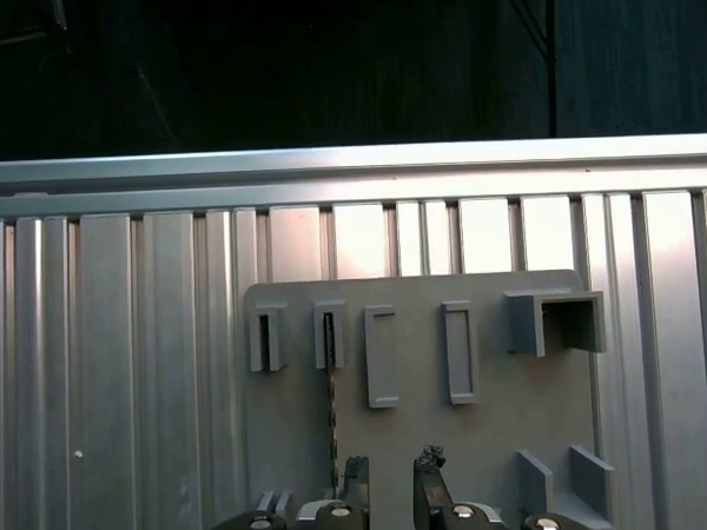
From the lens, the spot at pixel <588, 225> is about 29 centimetres away.
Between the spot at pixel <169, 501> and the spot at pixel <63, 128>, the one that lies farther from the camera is the spot at pixel <63, 128>.
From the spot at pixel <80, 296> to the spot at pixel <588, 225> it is 32 centimetres.
